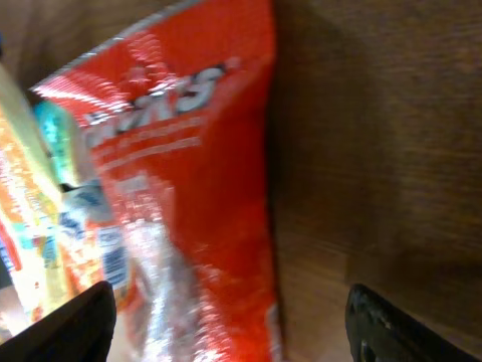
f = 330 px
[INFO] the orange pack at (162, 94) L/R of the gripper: left
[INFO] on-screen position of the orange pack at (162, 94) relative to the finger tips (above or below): above
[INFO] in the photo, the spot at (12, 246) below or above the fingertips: above
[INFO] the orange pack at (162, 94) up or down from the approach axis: up
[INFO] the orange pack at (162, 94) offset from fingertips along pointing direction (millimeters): 43
